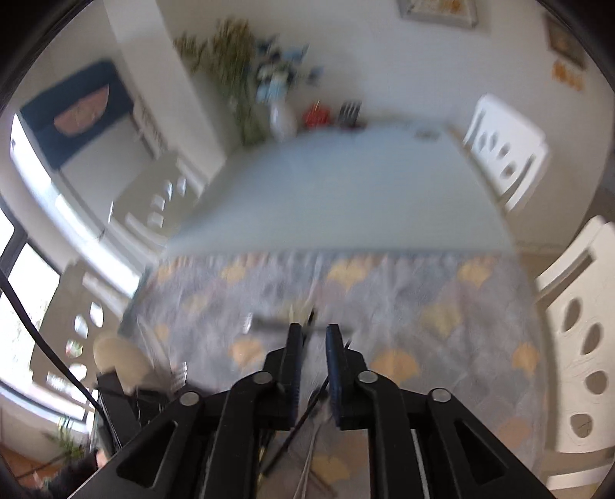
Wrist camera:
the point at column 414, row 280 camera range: 31.6cm
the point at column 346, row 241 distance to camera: 40.0cm
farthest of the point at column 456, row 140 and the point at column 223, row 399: The point at column 456, row 140
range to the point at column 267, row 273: 38.8cm
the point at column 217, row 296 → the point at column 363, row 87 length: 81.6cm
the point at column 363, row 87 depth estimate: 63.2cm
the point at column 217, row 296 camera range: 38.6cm
